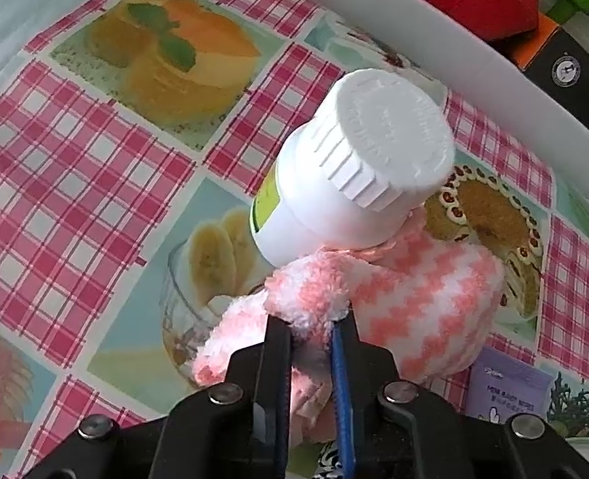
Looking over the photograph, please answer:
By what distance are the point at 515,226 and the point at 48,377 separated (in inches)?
11.70

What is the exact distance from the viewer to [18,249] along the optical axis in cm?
16.0

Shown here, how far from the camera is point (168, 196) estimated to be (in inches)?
7.78

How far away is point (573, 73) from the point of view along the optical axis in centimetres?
29.2

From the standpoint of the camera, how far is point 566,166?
0.351m

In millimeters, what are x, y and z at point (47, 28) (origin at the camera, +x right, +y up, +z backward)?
(-154, 125, -200)

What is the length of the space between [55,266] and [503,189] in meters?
0.290

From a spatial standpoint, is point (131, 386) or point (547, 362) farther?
point (547, 362)

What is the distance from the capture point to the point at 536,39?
29.1 centimetres

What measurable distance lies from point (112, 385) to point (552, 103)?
39.5 cm

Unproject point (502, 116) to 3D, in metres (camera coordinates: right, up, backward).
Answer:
(0.194, 0.112, -0.344)

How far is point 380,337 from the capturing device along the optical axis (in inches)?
5.24

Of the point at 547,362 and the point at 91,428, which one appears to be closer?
the point at 91,428

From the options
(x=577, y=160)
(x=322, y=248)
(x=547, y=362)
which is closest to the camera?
(x=322, y=248)

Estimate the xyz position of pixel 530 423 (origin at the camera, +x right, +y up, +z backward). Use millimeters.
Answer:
(46, -37, -67)

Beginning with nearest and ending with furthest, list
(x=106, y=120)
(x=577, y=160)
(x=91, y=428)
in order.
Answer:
(x=91, y=428), (x=106, y=120), (x=577, y=160)

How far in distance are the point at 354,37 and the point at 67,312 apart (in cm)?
26.5

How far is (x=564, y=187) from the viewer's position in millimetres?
312

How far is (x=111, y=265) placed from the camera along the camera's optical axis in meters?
0.176

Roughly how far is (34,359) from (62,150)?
10.2 centimetres

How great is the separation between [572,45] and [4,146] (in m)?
0.420

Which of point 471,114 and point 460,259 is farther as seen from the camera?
point 471,114

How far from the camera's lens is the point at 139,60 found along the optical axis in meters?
0.217
